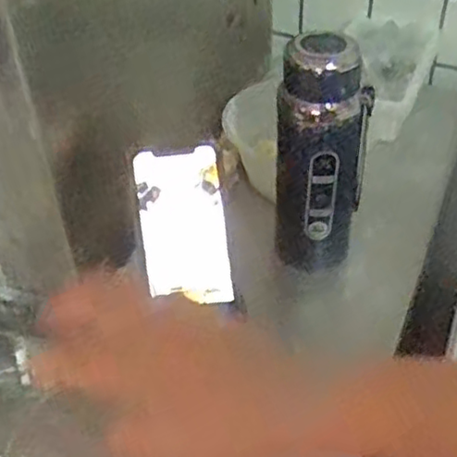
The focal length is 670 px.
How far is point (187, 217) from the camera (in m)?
0.54
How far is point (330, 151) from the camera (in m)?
0.56
